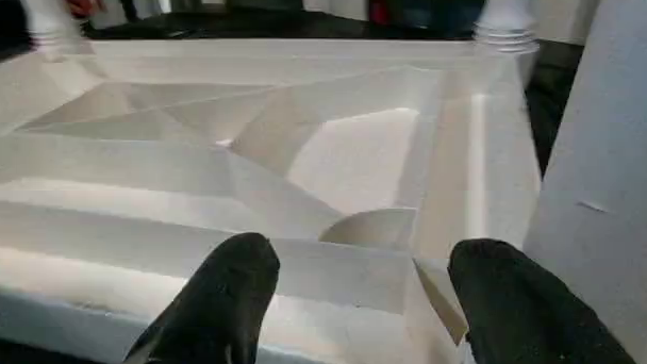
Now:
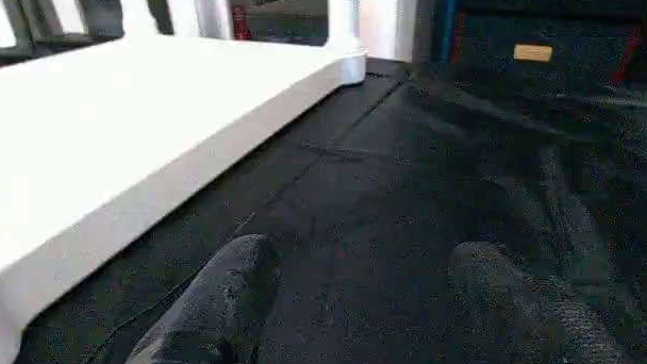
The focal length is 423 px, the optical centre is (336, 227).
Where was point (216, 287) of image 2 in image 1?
on the gripper
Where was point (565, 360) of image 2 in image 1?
on the gripper
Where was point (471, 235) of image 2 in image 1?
out of view
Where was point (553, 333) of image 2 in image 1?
on the gripper
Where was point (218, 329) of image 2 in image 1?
on the gripper
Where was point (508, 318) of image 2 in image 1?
on the gripper
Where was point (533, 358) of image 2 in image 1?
on the gripper
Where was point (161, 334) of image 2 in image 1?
on the gripper
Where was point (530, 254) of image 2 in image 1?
out of view
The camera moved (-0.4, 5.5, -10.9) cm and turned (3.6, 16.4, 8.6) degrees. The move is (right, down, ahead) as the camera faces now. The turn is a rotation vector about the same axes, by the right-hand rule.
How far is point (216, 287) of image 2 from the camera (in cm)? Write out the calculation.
Match in image 1: it moves with the camera, so can't triangulate
Depth ≈ 8.0 cm
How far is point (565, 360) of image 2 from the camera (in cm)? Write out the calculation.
Match in image 1: it moves with the camera, so can't triangulate
Depth ≈ 6.6 cm
